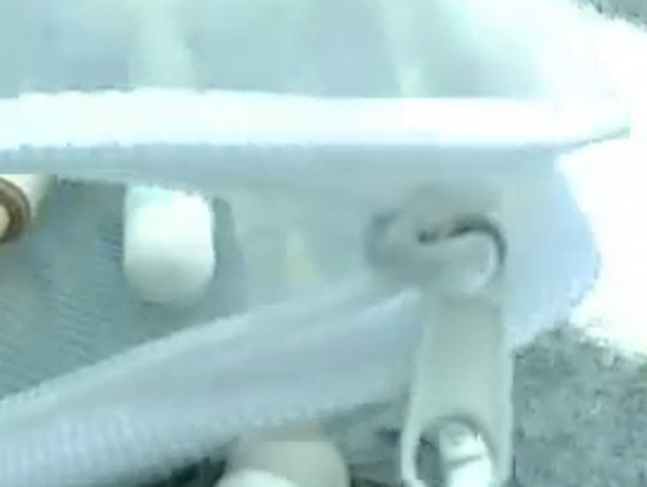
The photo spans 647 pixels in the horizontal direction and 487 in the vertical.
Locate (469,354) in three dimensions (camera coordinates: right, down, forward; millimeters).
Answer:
(17, 13, 122)

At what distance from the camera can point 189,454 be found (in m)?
0.121

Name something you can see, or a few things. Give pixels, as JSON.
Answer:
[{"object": "white cap", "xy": [168, 242]}]

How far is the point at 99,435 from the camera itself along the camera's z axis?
12.3 centimetres

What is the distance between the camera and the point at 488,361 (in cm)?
12.2

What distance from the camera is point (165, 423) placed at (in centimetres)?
12.3

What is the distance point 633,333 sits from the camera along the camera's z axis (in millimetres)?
216

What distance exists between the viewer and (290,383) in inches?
4.86

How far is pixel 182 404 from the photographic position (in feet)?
0.405

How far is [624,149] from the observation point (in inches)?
9.44

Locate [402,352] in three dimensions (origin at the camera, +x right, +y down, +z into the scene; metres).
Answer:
(0.009, 0.013, 0.124)
